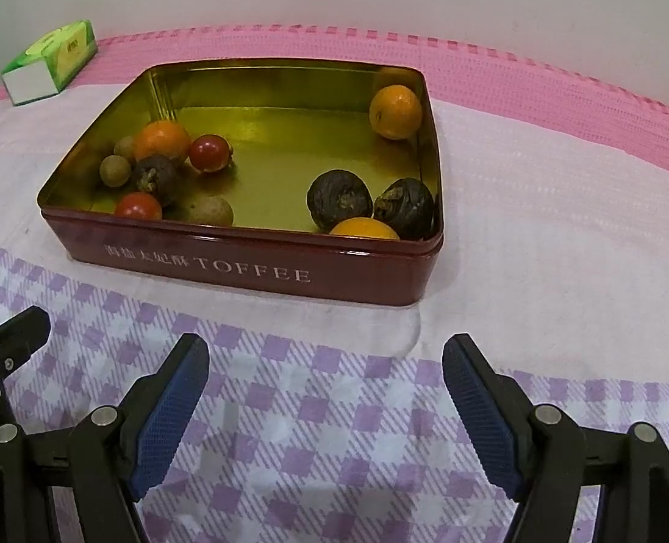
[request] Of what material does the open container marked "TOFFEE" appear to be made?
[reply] It appears to be made of metal.
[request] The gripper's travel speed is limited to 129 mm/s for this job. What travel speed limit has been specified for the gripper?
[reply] 129 mm/s
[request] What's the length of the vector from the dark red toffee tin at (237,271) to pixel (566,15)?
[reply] 19.1in
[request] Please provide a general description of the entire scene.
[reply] An open, dark red container marked "TOFFEE" rests on a cloth-covered surface and holds several small, round, fruit-like items in orange, red, greenish-brown and black. A small green and white packet lies at the upper left. Black gripper fingers with ridged pads are visible in the foreground.
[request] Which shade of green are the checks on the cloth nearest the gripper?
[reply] Purple
